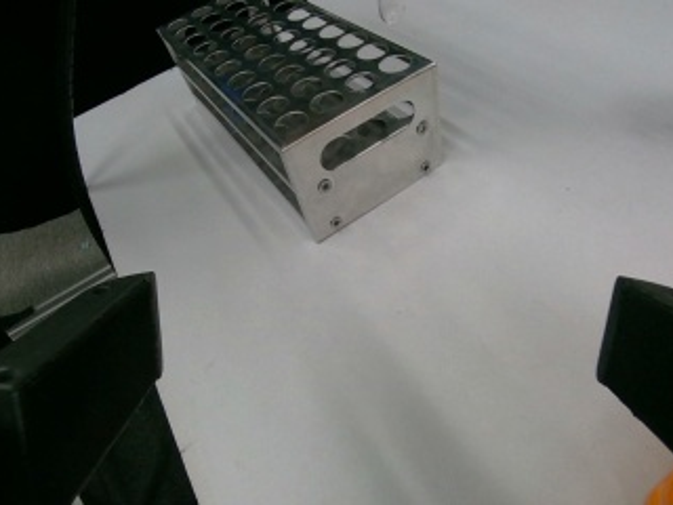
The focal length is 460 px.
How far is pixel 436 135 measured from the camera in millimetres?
286

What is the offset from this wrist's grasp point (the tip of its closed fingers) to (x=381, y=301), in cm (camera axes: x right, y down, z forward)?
(1.7, 1.8, 13.7)

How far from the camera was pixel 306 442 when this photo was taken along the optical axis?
0.691 feet

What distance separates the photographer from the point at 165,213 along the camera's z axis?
13.49 inches

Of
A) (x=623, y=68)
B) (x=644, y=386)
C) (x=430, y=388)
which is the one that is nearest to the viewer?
(x=644, y=386)

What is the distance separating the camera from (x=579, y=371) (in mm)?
202

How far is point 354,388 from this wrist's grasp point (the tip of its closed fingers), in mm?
124

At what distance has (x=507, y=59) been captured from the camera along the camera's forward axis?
1.195 feet

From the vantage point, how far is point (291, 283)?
0.895 ft

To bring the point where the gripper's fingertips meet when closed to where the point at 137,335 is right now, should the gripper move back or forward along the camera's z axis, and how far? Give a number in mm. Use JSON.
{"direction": "back", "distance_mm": 28}

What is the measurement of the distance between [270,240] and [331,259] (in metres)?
0.048

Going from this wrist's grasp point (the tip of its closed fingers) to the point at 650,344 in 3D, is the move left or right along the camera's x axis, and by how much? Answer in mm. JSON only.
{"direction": "right", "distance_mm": 43}

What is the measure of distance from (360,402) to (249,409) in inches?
2.23

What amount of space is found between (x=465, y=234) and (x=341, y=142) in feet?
0.294

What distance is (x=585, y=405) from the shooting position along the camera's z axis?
0.193 meters

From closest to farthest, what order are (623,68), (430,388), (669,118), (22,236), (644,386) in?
(644,386) → (430,388) → (669,118) → (623,68) → (22,236)

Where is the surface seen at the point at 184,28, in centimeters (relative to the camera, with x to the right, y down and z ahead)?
(-12.4, -18.3, 36.9)

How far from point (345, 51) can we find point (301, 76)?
0.108 feet

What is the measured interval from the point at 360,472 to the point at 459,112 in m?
0.256

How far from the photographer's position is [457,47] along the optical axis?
0.393m

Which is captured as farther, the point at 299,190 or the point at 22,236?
the point at 22,236

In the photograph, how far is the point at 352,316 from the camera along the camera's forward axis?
9.76 inches

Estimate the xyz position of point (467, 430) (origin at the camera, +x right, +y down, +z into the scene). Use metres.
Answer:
(0.057, 0.077, 0.197)

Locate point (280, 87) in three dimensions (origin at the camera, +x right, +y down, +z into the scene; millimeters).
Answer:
(-33, -98, 270)

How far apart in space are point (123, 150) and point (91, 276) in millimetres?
1078

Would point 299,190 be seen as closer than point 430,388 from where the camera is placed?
No

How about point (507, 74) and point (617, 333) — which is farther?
point (507, 74)
